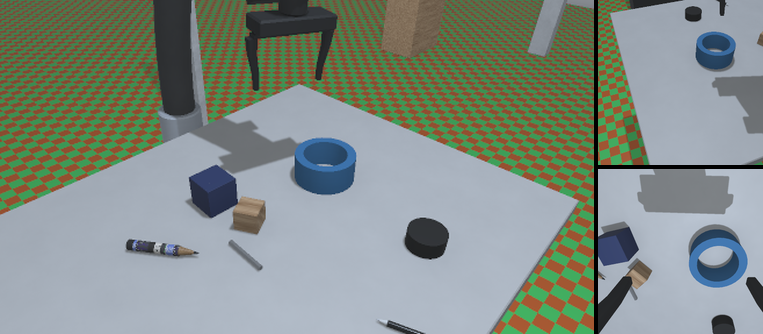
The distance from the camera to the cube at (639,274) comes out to 29.5 cm.
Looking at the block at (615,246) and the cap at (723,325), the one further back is the cap.
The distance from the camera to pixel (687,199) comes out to 25.4 cm.
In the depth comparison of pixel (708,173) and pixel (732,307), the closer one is pixel (708,173).
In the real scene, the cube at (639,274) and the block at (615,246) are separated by 7.6 cm, point to point.
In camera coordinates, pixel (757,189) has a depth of 23.2 cm.
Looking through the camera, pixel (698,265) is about 28.0 cm away.
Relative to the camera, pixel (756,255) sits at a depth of 28.5 cm.
